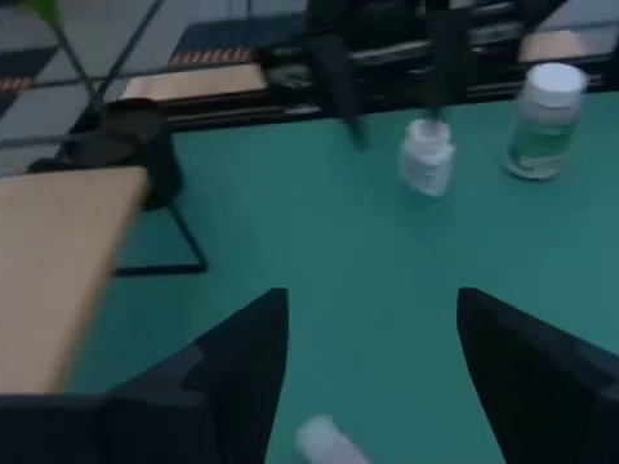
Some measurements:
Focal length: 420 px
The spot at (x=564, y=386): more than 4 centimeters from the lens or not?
yes
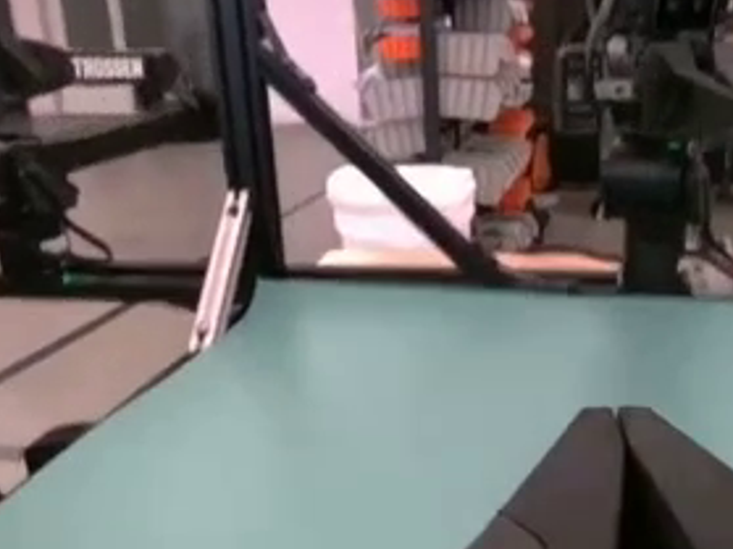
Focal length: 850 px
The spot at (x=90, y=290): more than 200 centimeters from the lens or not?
no
